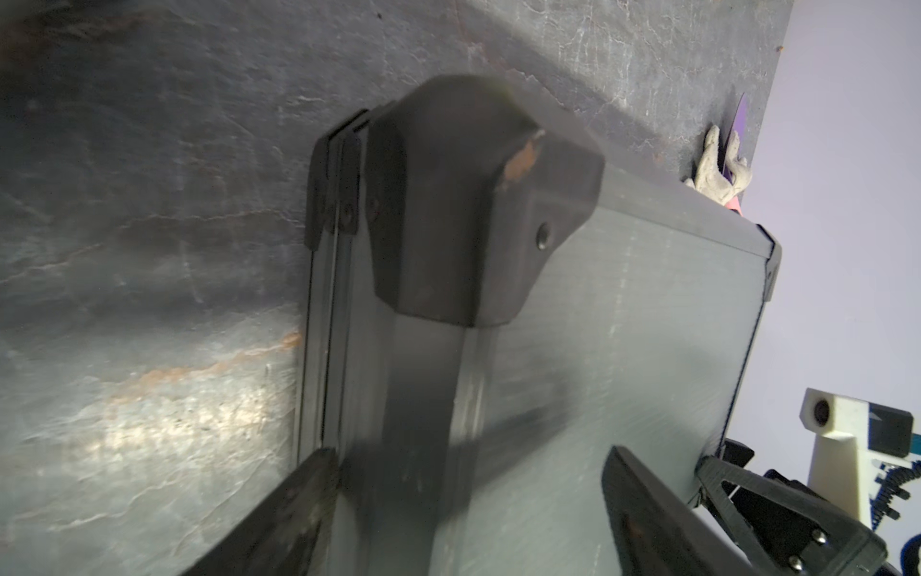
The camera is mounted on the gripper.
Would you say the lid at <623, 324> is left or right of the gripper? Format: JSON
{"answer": "right"}
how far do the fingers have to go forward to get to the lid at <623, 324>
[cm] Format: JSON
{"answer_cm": 3}
